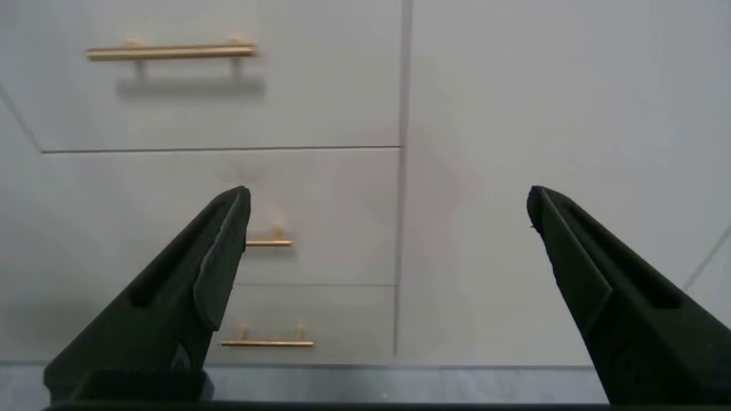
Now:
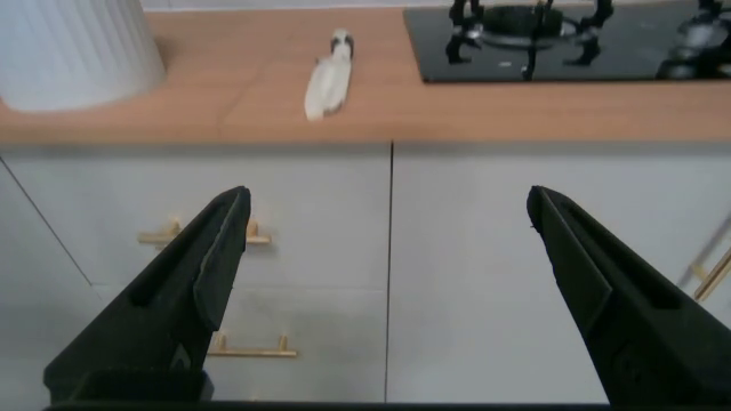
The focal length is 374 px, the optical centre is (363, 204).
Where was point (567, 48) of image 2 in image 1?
out of view
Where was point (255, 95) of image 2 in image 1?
out of view
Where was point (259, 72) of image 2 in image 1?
out of view
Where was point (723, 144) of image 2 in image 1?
out of view
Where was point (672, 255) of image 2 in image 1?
out of view
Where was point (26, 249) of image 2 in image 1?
out of view
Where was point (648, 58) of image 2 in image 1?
out of view
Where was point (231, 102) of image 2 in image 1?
out of view
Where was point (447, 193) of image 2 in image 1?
[468, 20]
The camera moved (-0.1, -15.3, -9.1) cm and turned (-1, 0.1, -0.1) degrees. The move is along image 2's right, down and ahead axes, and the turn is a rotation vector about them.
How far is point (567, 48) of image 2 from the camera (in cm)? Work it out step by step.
Same point in image 1: out of view, so can't triangulate
Depth by eye: about 48.7 cm
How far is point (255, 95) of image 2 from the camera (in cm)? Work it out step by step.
Same point in image 1: out of view, so can't triangulate
Depth by eye: about 40.0 cm
